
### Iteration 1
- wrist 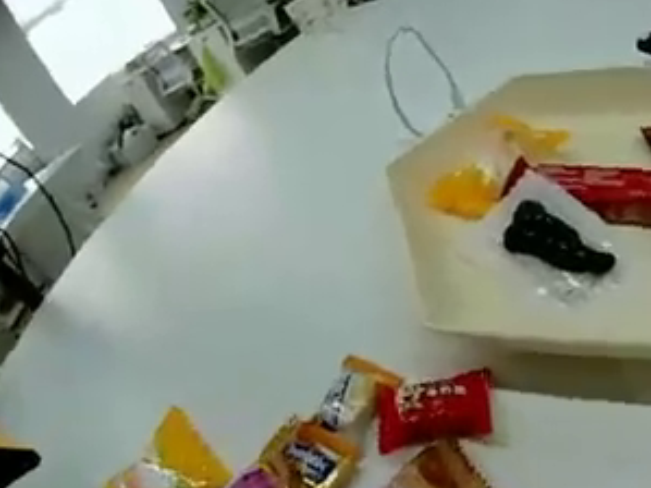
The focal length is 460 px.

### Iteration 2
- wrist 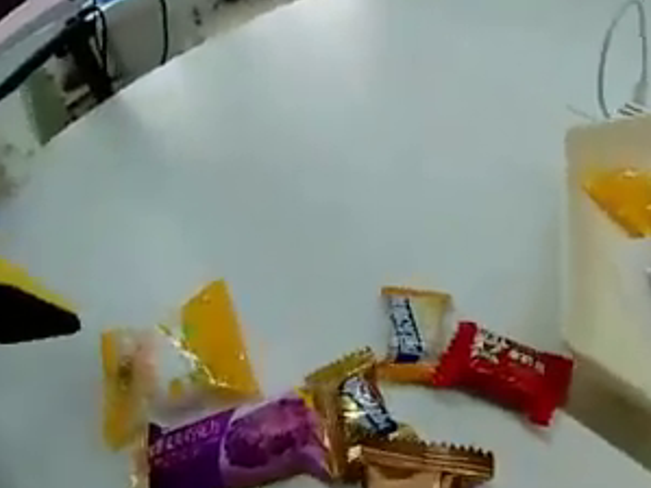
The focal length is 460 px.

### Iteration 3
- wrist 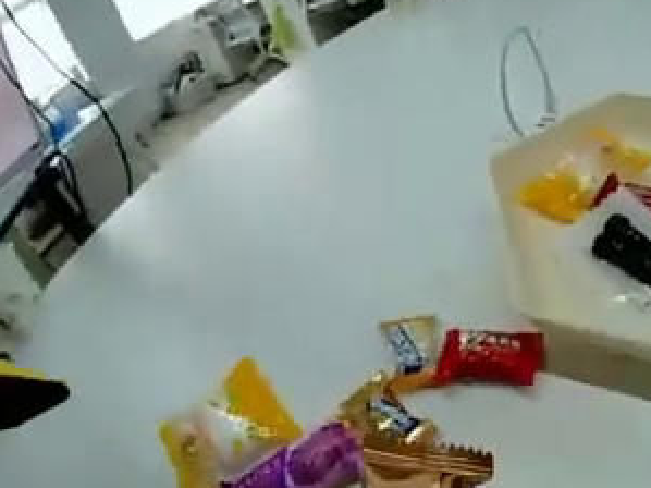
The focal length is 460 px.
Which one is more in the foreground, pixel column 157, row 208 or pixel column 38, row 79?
pixel column 157, row 208

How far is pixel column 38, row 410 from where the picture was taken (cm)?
16.1

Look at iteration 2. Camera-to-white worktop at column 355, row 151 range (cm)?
26.7

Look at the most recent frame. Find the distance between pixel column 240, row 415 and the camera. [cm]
20.4

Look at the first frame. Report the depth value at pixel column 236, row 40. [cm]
336.8

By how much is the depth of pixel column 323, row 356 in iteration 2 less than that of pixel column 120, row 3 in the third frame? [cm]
388.1

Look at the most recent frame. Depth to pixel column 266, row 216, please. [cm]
36.6

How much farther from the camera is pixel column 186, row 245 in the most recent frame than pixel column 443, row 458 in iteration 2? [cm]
27.3

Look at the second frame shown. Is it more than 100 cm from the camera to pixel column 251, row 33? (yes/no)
No.

